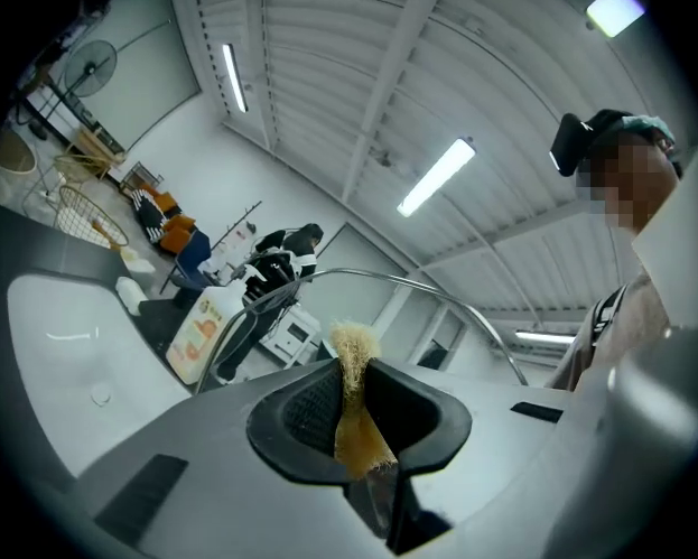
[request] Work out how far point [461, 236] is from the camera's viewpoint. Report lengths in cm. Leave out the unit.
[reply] 213.8
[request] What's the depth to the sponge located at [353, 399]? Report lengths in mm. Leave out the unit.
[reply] 94
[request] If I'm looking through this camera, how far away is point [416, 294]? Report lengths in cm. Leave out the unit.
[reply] 324.7
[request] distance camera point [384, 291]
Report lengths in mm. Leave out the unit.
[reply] 3186
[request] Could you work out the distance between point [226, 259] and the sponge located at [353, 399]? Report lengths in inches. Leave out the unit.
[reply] 117.5
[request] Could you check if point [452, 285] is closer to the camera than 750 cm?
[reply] Yes
